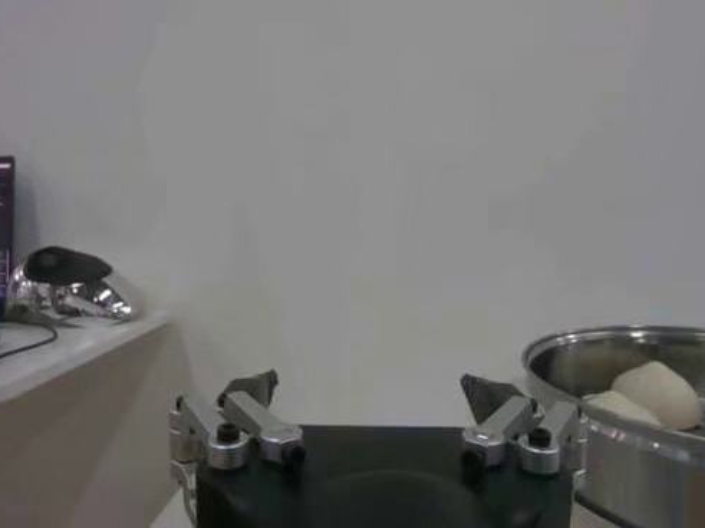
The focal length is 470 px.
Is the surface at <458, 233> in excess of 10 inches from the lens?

yep

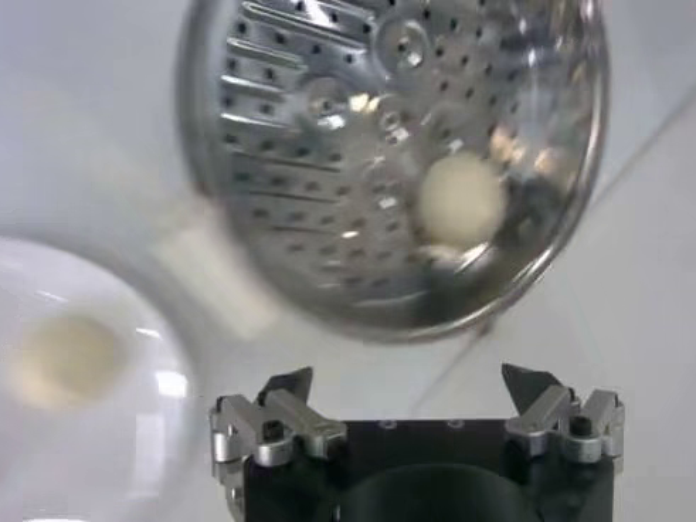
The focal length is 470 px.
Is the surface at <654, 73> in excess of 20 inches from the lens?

yep

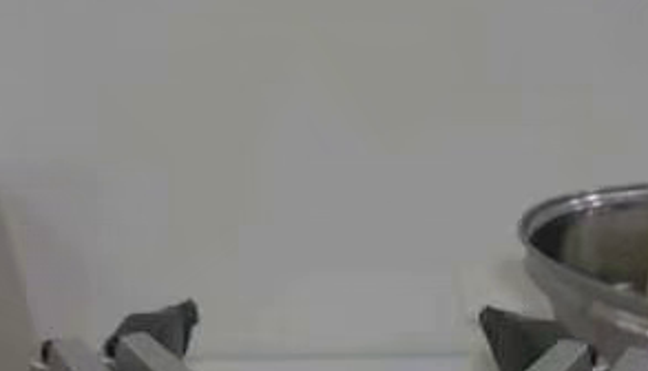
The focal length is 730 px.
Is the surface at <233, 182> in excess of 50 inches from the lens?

nope

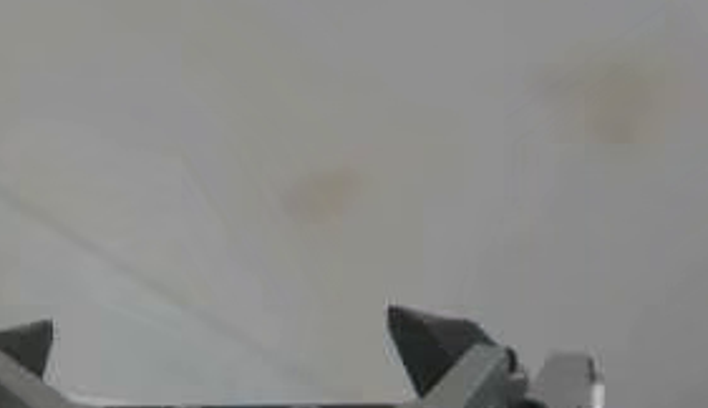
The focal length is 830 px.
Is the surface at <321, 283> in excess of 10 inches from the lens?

yep

